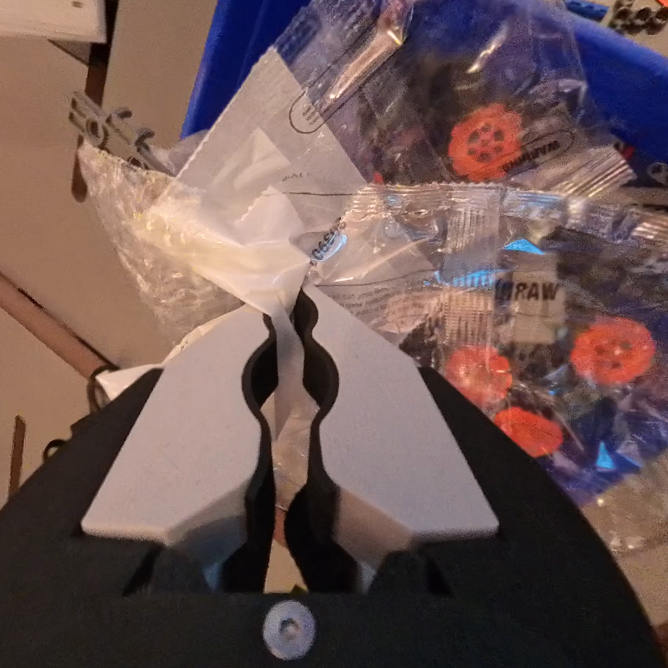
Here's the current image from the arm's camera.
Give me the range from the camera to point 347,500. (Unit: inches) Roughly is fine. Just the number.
3

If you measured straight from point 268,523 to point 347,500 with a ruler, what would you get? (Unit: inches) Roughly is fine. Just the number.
13

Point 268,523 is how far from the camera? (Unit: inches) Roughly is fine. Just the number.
14

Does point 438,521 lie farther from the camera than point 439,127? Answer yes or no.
no

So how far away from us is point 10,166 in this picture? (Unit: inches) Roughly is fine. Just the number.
16

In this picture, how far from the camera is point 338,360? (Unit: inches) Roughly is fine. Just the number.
4

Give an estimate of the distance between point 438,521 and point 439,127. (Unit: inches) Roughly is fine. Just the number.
6

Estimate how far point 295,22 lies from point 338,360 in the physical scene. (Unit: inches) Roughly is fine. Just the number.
5

